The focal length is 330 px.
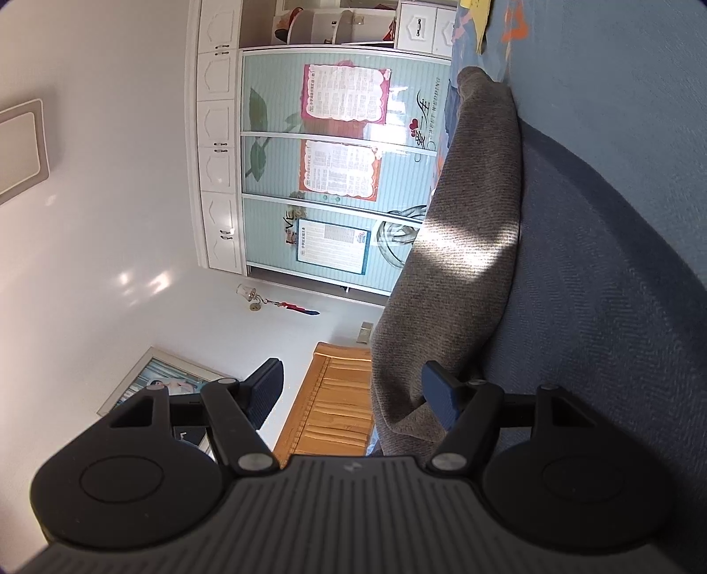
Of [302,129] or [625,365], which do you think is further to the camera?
[302,129]

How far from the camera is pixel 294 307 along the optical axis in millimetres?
2764

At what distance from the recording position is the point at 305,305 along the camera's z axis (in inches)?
115.03

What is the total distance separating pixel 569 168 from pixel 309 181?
263.7 cm

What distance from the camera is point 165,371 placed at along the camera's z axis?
83.42 inches

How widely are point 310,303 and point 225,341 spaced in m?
0.847

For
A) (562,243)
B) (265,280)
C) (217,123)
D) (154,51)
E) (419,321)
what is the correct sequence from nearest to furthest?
(562,243), (419,321), (154,51), (217,123), (265,280)

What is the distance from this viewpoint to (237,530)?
40mm

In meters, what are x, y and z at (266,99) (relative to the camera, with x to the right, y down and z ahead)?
(-0.705, -1.493, 2.241)

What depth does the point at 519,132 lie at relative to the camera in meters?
0.194

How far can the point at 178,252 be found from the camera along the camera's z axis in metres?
2.800

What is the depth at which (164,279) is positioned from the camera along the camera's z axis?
2.650m

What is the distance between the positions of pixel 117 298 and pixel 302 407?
5.475 ft

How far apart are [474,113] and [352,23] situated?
2915mm

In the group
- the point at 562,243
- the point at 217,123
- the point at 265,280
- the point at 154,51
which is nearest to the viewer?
the point at 562,243

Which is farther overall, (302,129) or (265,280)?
(265,280)

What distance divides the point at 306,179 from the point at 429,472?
2712mm

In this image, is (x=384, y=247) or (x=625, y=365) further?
(x=384, y=247)

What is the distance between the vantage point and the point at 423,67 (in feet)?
6.183

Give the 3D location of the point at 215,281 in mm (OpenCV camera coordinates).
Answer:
(-1383, -65, 3069)

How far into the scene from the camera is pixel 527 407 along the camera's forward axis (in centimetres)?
8.1

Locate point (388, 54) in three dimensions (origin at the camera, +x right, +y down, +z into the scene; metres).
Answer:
(0.231, -1.630, 1.882)

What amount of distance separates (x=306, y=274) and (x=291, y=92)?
163.3cm
